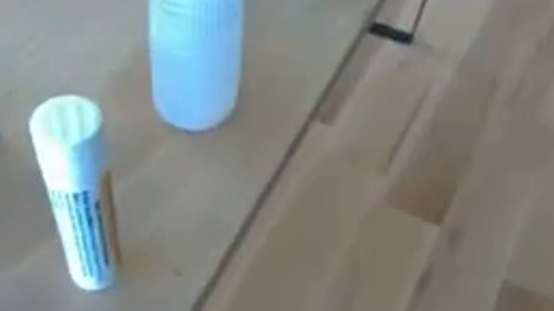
Question: If the slim white tube at [65, 121] is the target, which direction of camera turn would worsen the aim, left or right?
Answer: right

Question: A crop window starts centred on the image; to bring it closer to the slim white tube at [65, 121], should it slide right or left?
Answer: left

